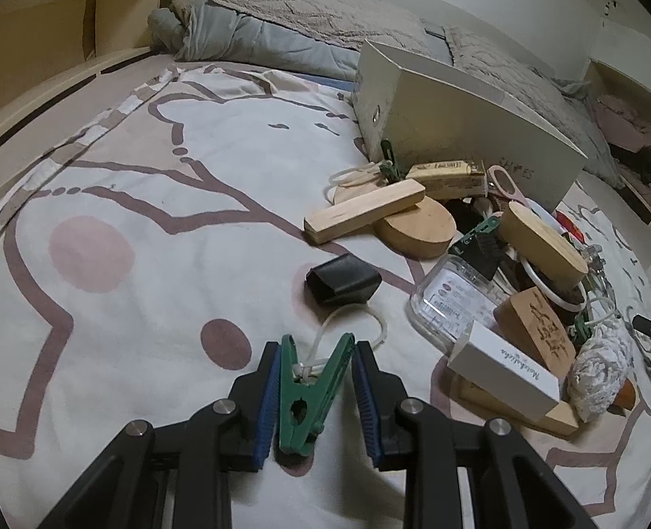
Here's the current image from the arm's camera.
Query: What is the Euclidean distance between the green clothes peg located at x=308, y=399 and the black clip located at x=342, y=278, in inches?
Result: 2.5 inches
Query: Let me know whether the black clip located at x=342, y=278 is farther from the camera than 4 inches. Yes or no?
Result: yes
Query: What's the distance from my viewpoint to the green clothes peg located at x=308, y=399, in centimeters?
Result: 9.8 centimeters
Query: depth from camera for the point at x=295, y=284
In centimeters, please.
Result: 15.9 centimeters
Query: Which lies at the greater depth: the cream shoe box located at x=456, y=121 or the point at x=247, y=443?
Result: the cream shoe box located at x=456, y=121
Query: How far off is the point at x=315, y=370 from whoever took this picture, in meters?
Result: 0.115 meters
